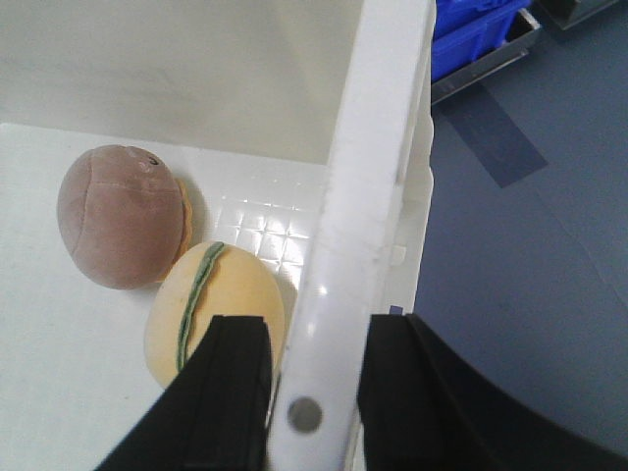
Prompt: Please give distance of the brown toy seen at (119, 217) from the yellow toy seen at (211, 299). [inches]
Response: They're about 3.1 inches apart.

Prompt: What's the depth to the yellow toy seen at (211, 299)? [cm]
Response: Close to 26.8 centimeters.

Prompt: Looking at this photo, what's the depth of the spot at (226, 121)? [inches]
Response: The spot at (226, 121) sits about 12.3 inches away.

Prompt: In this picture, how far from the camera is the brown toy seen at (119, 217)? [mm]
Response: 291 millimeters, roughly.

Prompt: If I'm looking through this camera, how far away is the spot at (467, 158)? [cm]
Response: About 123.0 centimeters from the camera.

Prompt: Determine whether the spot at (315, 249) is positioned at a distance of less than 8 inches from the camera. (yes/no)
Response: Yes

